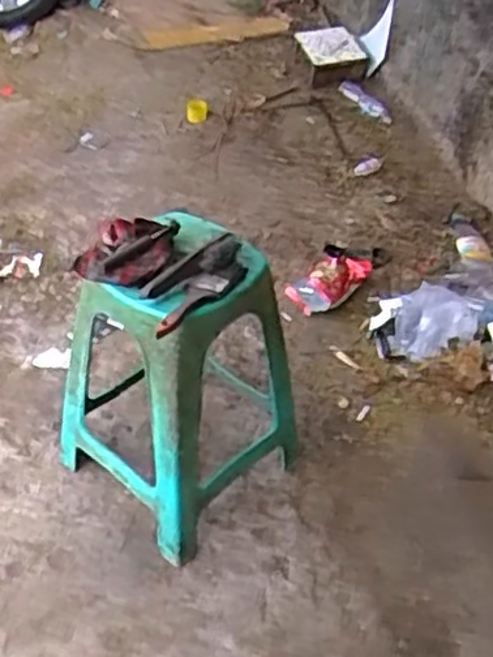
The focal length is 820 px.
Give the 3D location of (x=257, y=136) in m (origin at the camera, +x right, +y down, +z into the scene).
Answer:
(0.036, -0.614, 2.575)

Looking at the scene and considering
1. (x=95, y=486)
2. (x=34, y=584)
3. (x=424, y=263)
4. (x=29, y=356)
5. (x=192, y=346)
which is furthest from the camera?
(x=424, y=263)

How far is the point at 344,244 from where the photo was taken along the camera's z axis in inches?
80.30

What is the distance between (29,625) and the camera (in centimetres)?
129.5

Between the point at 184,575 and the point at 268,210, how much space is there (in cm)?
107.8

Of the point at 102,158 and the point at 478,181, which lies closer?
the point at 478,181

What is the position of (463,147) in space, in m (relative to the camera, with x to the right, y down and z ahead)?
(0.586, -0.488, 2.198)

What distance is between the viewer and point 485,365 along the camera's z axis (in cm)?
168.4

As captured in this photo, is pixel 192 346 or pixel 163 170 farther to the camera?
pixel 163 170

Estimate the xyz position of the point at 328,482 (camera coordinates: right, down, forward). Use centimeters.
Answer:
(15.0, 28.4, 153.9)

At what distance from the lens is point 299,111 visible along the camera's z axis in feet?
8.348

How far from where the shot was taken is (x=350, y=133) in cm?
250.0

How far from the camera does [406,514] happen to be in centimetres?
148.3

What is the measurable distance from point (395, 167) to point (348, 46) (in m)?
0.498

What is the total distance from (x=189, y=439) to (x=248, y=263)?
0.287 metres

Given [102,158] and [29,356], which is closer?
[29,356]

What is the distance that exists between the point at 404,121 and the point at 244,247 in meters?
1.317

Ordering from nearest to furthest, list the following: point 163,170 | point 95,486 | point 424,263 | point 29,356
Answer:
point 95,486 < point 29,356 < point 424,263 < point 163,170

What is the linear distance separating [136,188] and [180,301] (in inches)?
59.05

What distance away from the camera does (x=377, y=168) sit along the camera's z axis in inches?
89.47

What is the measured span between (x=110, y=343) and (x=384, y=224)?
0.782 meters

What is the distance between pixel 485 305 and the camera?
1.761m

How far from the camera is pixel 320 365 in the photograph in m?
1.754
